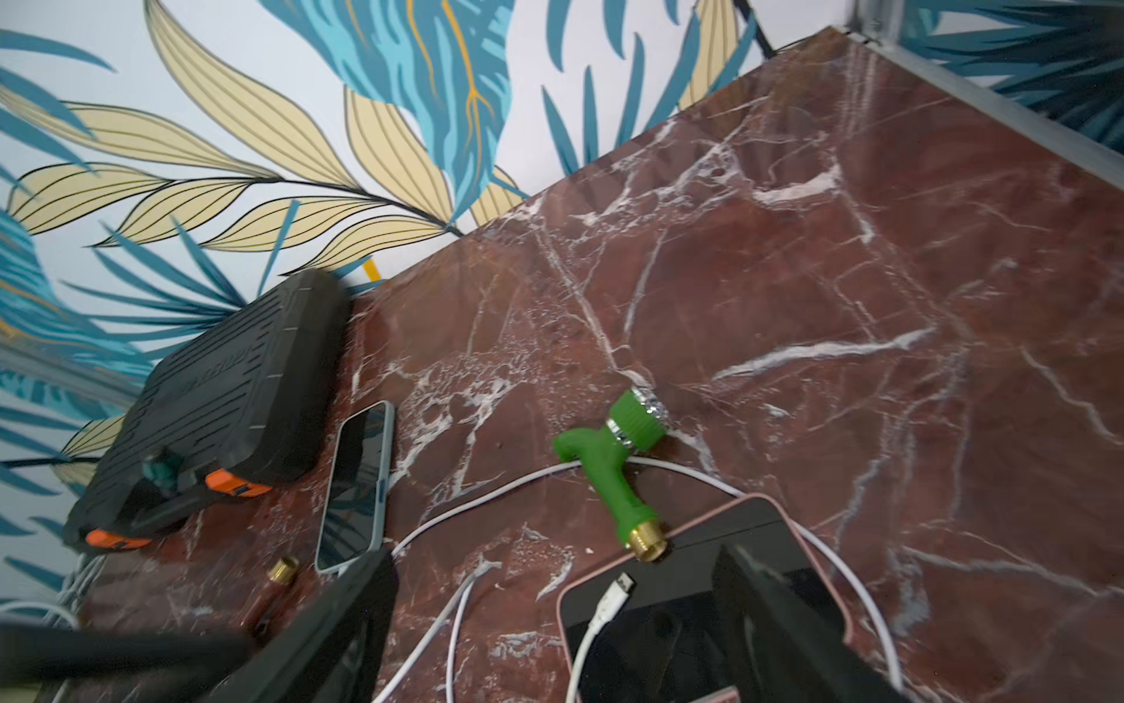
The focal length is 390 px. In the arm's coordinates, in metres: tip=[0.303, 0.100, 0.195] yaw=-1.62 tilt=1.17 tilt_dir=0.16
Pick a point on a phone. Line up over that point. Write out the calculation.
Phone: at (353, 521)
Going straight down, the gripper lands at: (697, 629)
Offset right in the image ≈ -0.297 m
Offset up in the image ≈ 0.088 m
Image right, in the arm's axes = (cos(yaw), sin(yaw)) = (cos(-1.62), sin(-1.62)) = (-0.049, -0.999)
Image up, in the arm's axes = (-sin(yaw), cos(yaw)) = (0.999, -0.049)
Move = offset right * image right + offset up * image up = -0.297 * (-0.049, -0.999) + 0.088 * (0.999, -0.049) = (0.102, 0.292) m
Target = tip + move = (0.303, 0.100) + (0.102, 0.292) = (0.405, 0.392) m
Length of the move = sqrt(0.102^2 + 0.292^2) = 0.309 m
Lined up to begin with (within 0.02 m)? 0.309 >= 0.02, so no
